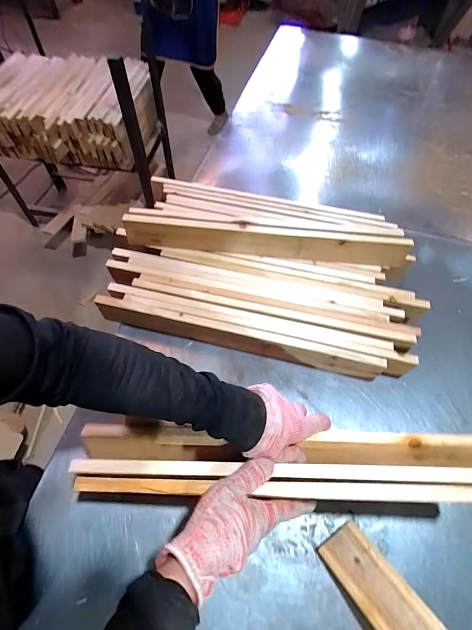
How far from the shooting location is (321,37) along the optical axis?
140.2cm

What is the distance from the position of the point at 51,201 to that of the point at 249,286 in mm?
2009

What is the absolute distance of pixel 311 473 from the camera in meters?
0.359

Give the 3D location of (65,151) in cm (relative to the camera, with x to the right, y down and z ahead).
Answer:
(-64.3, -61.5, 120.2)

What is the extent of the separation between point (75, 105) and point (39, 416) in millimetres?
1218

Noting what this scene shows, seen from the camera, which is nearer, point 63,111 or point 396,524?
point 396,524

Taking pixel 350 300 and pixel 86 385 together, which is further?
pixel 350 300

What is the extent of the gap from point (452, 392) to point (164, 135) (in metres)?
1.533

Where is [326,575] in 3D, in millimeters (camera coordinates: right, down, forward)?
(113, 328, 402)

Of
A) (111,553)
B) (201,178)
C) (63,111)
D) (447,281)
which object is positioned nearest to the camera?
(111,553)

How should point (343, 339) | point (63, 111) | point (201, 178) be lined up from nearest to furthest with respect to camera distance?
1. point (343, 339)
2. point (201, 178)
3. point (63, 111)

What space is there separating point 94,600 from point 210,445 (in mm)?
231

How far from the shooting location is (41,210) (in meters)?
1.669

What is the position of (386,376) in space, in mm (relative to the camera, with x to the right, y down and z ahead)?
(256, 105, 544)

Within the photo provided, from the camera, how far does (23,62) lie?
4.675 ft

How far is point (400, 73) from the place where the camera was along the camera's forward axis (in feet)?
3.899

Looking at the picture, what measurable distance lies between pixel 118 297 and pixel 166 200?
248 mm

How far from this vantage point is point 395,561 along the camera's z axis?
418 mm

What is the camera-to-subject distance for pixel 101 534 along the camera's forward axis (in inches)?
16.77

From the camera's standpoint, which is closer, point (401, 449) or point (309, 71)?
point (401, 449)

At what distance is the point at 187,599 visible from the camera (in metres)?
0.263

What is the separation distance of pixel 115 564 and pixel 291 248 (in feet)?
1.752

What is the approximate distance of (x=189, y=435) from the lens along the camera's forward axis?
401 millimetres
